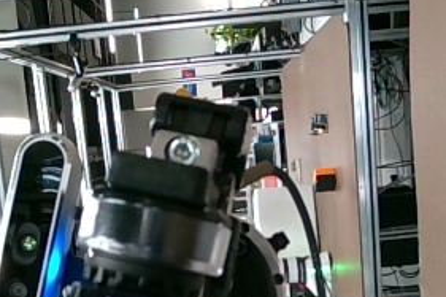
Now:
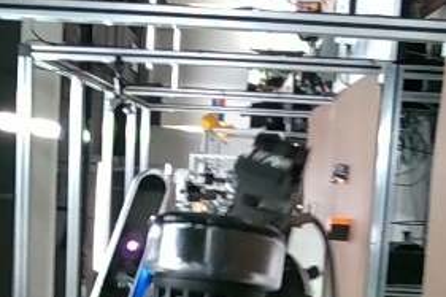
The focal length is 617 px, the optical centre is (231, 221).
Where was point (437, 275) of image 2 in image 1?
[430, 207]
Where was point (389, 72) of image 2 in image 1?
[353, 8]
